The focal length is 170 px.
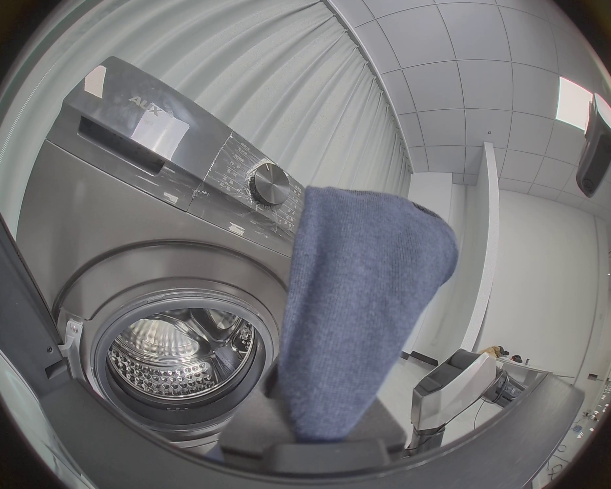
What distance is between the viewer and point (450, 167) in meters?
2.145

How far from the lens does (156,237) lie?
154mm

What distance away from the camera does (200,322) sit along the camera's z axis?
0.464 m

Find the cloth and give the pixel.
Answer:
[360, 308]

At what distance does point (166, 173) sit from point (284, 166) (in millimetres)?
813

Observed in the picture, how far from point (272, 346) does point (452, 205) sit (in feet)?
10.859

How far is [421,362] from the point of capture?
179.5cm

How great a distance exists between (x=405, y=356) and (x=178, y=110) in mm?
2833

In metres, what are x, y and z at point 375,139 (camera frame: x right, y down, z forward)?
(0.726, -1.086, 1.516)

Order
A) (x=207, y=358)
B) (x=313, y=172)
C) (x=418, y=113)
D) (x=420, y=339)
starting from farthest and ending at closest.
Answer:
(x=420, y=339) → (x=418, y=113) → (x=313, y=172) → (x=207, y=358)

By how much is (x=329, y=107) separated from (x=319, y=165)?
0.483 metres

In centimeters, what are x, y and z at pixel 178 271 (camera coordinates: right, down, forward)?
(-16.1, 3.5, 18.5)

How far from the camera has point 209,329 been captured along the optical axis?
1.624 ft

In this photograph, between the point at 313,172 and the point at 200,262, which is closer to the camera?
the point at 200,262

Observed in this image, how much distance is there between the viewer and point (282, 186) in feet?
0.780

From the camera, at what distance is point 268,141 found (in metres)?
0.780

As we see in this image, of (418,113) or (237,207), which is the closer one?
(237,207)

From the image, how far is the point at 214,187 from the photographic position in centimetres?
18.0
